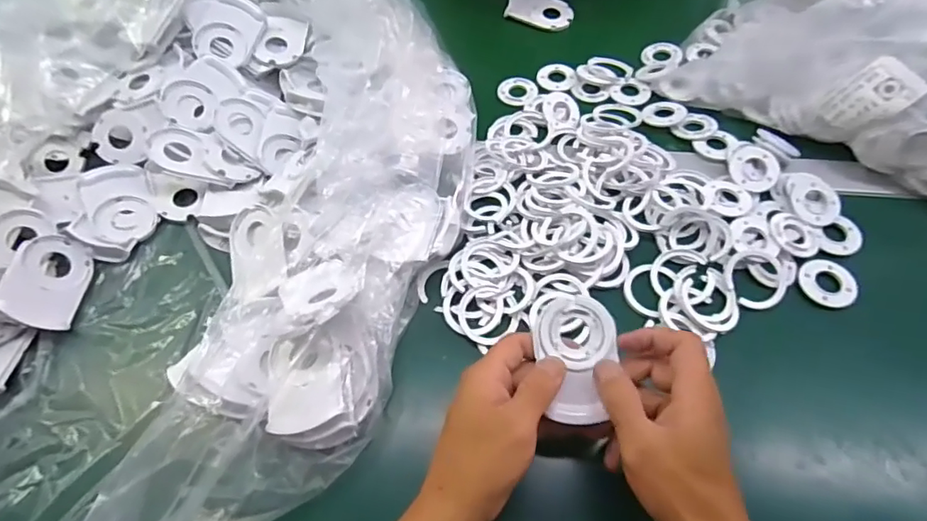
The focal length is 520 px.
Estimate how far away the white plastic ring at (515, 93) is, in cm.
58.7
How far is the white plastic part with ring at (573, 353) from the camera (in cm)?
35.1
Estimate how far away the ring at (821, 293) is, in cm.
43.7
